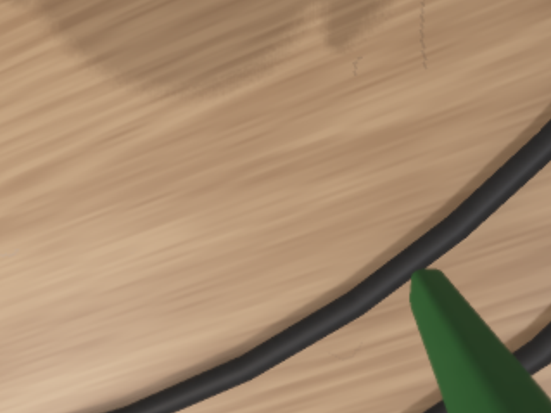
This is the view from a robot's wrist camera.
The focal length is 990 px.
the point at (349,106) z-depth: 0.22 m
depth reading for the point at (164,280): 0.24 m
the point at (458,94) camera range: 0.22 m
